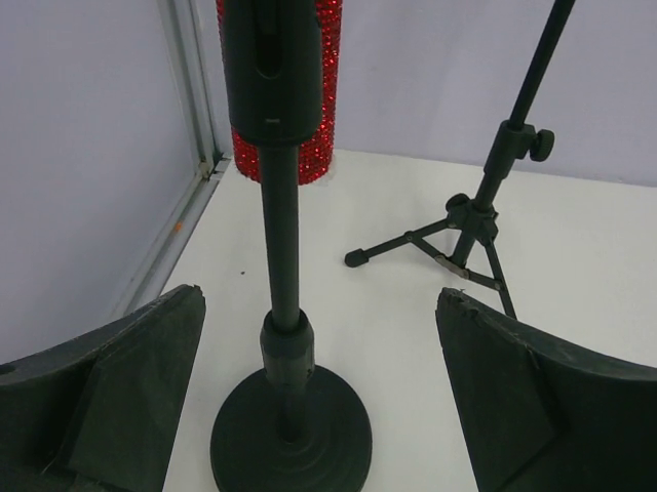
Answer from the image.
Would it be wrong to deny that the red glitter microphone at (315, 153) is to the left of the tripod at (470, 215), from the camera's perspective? yes
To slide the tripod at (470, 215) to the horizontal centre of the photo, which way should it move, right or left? left
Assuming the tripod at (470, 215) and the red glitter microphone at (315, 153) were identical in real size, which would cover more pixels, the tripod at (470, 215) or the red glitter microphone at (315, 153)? the red glitter microphone
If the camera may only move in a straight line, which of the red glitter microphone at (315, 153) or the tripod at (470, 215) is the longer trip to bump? the tripod
